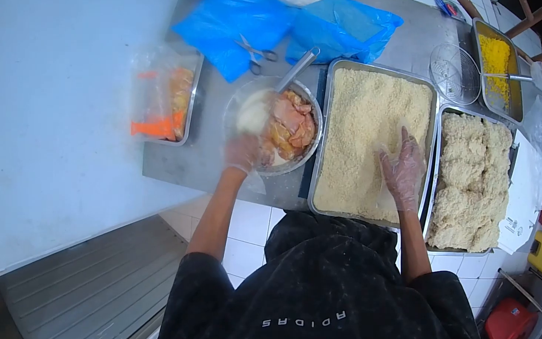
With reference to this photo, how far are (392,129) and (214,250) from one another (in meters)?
0.49

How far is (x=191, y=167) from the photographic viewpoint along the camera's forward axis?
658 millimetres

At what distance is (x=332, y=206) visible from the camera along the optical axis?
54.4 cm

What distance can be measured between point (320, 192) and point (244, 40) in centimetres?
47.5

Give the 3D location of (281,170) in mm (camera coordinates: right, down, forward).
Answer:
(24, 1, 522)

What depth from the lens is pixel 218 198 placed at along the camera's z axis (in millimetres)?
419

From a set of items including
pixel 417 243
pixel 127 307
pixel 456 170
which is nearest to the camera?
pixel 417 243

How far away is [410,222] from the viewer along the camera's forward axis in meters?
0.38

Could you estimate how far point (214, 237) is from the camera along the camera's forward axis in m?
0.38

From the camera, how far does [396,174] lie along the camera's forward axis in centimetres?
41.8

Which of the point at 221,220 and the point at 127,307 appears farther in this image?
the point at 127,307

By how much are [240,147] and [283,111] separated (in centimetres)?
13.4

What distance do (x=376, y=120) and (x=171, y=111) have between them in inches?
22.03

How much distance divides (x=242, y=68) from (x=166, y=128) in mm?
280

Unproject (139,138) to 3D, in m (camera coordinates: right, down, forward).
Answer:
(-0.412, -0.105, 0.626)

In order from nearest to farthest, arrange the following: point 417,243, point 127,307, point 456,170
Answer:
point 417,243, point 456,170, point 127,307

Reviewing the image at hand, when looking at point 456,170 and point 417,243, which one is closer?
point 417,243

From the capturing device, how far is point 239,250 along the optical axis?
146.6cm

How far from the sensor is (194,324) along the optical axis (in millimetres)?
235

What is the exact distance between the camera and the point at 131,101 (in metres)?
0.57

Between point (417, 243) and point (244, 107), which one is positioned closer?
point (417, 243)

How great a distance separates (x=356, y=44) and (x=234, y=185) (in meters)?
0.39

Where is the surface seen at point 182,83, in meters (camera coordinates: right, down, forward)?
(-0.264, -0.261, 0.612)
